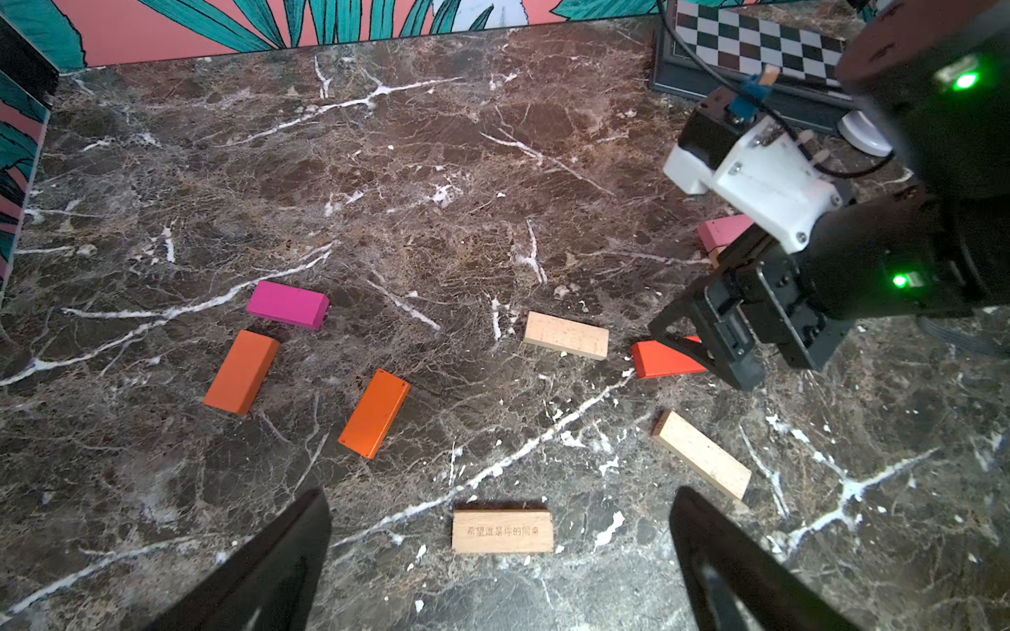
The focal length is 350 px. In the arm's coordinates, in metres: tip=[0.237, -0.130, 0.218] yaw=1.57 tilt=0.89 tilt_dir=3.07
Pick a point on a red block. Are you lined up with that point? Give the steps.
Red block: pixel (657, 360)
Going straight down, the gripper lands at: (473, 486)
Gap right in the image: about 0.162 m
Gap up in the image: about 0.096 m
Image right, in the arm's axes = (cos(yaw), sin(yaw)) = (cos(1.57), sin(1.57)) = (0.001, 1.000)
Image up, in the arm's axes = (-sin(yaw), cos(yaw)) = (-1.000, 0.001)
Move = gap right * image right + gap up * image up = 0.162 * (0.001, 1.000) + 0.096 * (-1.000, 0.001) = (-0.096, 0.162) m
Goal = tip + move = (0.237, -0.130) + (-0.096, 0.162) = (0.141, 0.032) m
Distance to move = sqrt((-0.096)^2 + 0.162^2) = 0.188 m
Lined up (within 0.02 m)? 0.188 >= 0.02, so no
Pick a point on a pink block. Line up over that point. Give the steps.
Pink block: pixel (282, 303)
Going straight down, the gripper lands at: (473, 486)
Gap right in the image: about -0.171 m
Gap up in the image: about 0.136 m
Image right, in the arm's axes = (cos(yaw), sin(yaw)) = (cos(1.57), sin(1.57)) = (0.001, 1.000)
Image up, in the arm's axes = (-sin(yaw), cos(yaw)) = (-1.000, 0.001)
Move = gap right * image right + gap up * image up = -0.171 * (0.001, 1.000) + 0.136 * (-1.000, 0.001) = (-0.136, -0.171) m
Goal = tip + move = (0.237, -0.130) + (-0.136, -0.171) = (0.101, -0.301) m
Distance to move = sqrt((-0.136)^2 + (-0.171)^2) = 0.218 m
Lined up before the move (within 0.02 m)? 0.218 >= 0.02, so no
